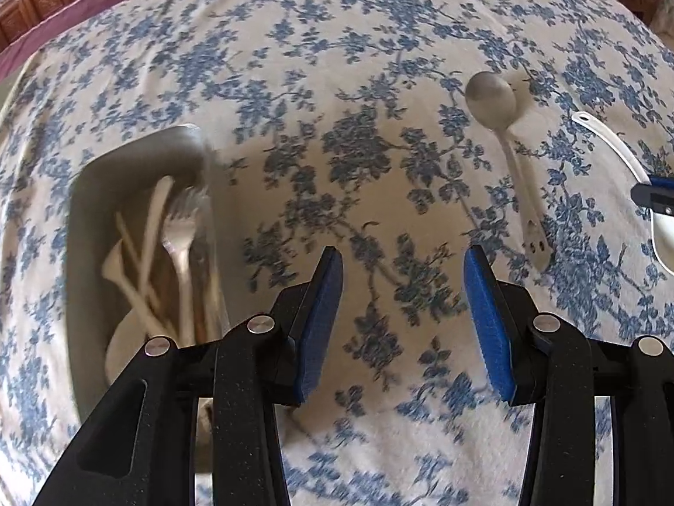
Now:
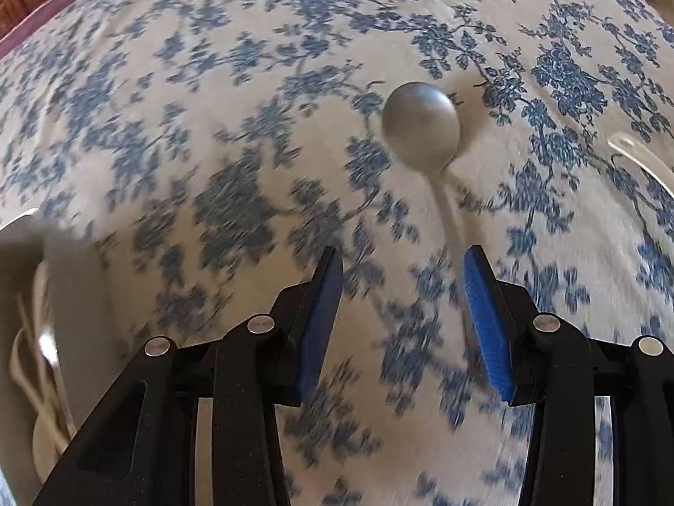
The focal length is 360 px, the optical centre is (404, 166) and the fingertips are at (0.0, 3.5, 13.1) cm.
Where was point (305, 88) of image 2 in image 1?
[404, 70]
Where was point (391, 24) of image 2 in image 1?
[463, 34]
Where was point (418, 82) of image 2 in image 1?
[487, 72]
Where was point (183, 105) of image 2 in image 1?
[303, 72]
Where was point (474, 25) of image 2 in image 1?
[521, 40]
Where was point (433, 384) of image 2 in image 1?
[504, 261]
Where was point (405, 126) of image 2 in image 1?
[482, 96]
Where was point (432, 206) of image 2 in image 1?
[500, 150]
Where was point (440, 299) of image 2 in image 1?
[506, 207]
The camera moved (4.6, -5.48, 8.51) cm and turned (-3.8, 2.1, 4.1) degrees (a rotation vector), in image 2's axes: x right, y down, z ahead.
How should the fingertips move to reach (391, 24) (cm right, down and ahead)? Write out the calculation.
In image 1: (463, 34)
Lens distortion: too large to triangulate
Depth ≈ 25.5 cm
Right of the camera ≈ -0.9 cm
Down from the camera ≈ -10.6 cm
From the fingertips = (right, down, depth) - fingertips = (-0.9, -10.6, 25.5) - (0.0, 3.5, 13.1) = (-0.9, -14.1, 12.4) cm
Is that point where the fingertips would close? no
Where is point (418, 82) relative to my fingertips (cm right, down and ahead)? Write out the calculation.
In image 1: (487, 72)
Lens distortion: too large to triangulate
Depth ≈ 20.8 cm
Right of the camera = (x - centre x) · depth / focal length = (418 - 404) · 20.8 / 360 = 0.8 cm
Down from the camera = (y - centre y) · depth / focal length = (82 - 166) · 20.8 / 360 = -4.9 cm
From the fingertips = (right, down, depth) - fingertips = (0.8, -4.9, 20.8) - (0.0, 3.5, 13.1) = (0.8, -8.4, 7.7) cm
Is that point where the fingertips would close? no
